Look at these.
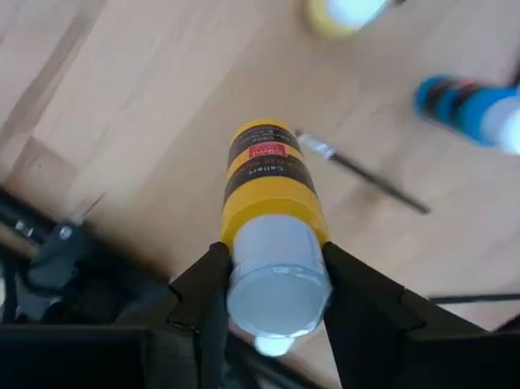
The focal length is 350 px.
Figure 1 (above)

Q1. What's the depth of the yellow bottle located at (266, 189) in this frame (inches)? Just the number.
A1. 4.3

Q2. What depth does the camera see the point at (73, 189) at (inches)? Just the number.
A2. 11.6

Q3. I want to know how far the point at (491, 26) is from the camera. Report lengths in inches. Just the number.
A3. 10.1

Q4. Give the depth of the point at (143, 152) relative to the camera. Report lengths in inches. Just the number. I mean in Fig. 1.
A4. 11.2

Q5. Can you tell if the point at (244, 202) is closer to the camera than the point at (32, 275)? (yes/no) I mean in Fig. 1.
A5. Yes

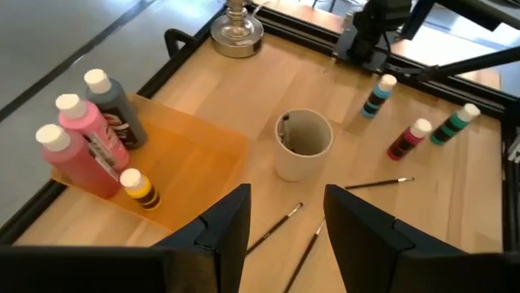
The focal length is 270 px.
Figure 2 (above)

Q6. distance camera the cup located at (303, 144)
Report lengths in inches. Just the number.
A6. 18.2

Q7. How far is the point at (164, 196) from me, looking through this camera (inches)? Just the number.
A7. 17.9

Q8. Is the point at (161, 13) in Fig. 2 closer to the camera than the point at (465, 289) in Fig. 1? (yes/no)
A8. No

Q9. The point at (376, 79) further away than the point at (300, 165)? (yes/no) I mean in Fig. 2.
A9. Yes

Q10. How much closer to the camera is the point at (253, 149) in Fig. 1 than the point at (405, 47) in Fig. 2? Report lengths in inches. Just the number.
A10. 21.9

